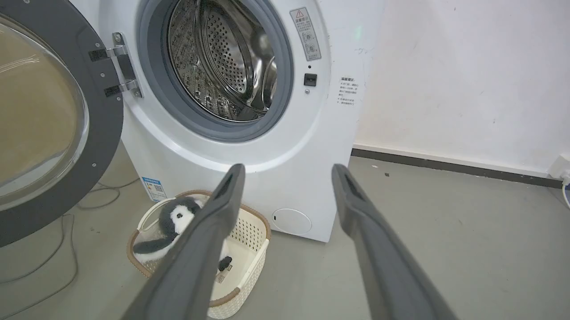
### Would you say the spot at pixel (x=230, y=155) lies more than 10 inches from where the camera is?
Yes

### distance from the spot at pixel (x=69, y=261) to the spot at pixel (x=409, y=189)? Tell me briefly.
roughly 45.9 inches

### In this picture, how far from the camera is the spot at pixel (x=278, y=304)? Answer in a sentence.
I'd estimate 20.7 inches.

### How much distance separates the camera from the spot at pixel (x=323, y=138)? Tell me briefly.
About 17.2 inches from the camera.

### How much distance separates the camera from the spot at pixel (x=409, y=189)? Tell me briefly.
Roughly 34.2 inches.

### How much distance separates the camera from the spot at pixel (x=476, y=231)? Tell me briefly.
Somewhere near 27.6 inches.

